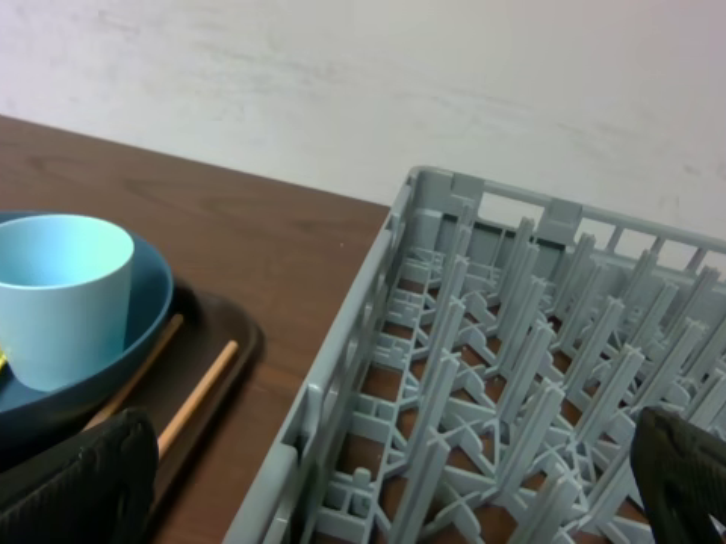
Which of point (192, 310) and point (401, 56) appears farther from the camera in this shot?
point (401, 56)

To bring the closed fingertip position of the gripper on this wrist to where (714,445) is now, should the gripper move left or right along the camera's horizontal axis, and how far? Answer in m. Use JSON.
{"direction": "right", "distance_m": 0.051}

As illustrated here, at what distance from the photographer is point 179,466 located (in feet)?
0.873

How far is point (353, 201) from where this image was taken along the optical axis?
601 millimetres

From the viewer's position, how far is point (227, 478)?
0.266 meters

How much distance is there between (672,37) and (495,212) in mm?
242

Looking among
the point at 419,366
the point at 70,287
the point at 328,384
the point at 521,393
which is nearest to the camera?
the point at 328,384

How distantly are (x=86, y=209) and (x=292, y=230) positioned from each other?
0.196 metres

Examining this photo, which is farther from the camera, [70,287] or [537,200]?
[537,200]

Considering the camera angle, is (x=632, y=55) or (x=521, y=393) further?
(x=632, y=55)

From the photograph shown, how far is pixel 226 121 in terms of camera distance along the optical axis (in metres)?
0.593

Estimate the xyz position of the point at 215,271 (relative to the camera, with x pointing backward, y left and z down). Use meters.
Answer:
(-0.431, 0.127, -0.001)

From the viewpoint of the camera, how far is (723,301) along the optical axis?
0.431m

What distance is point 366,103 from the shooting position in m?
0.552

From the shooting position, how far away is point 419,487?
209 millimetres

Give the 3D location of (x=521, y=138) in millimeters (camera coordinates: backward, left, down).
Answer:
(-539, -177, -149)

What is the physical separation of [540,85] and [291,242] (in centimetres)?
31.0

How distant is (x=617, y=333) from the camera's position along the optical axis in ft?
1.434

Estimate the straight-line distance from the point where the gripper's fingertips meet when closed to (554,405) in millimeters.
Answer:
172

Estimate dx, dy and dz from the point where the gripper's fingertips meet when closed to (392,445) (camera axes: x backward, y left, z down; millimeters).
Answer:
(-201, -14, 70)

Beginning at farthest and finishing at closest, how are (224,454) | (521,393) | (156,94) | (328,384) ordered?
(156,94) → (521,393) → (224,454) → (328,384)

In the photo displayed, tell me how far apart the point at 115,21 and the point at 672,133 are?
62.9 centimetres

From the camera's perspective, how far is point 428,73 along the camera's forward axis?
52.4 centimetres

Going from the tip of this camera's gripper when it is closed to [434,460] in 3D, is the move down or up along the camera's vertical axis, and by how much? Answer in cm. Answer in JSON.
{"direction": "down", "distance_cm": 4.2}

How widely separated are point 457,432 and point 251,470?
0.121m

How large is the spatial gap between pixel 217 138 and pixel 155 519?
1.531 ft

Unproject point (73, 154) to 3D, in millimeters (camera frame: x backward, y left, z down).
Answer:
(-582, 337, -137)
